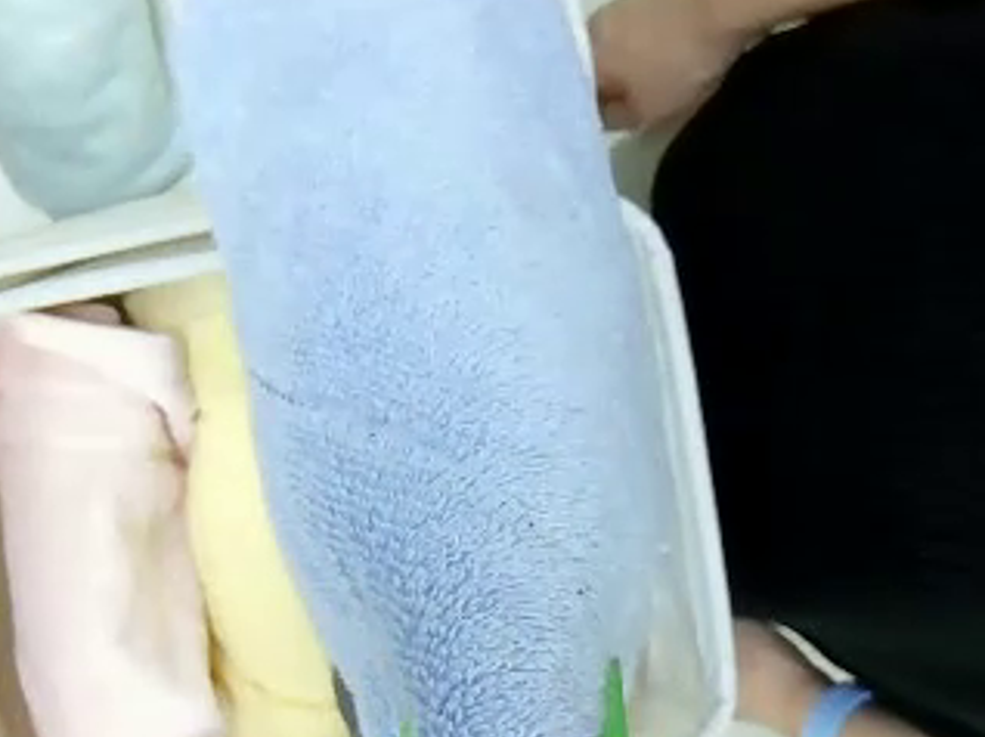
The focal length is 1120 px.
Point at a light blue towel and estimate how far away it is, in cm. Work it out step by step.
Pixel: (394, 140)
Endpoints: (270, 494), (655, 410)
Span in pixels = √((655 − 270)² + (494 − 410)²) = 394 px
True span ≈ 5.4 cm
Distance from the camera = focal length × true span ÷ span in pixels = 1120 × 5.4 ÷ 394 = 15.4 cm
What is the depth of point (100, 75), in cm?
40.6
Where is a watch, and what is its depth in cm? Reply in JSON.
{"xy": [844, 701], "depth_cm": 53.8}
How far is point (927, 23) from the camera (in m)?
0.426
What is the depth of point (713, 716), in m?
0.413
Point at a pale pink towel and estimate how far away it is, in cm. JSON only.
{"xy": [72, 404], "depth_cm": 39.2}
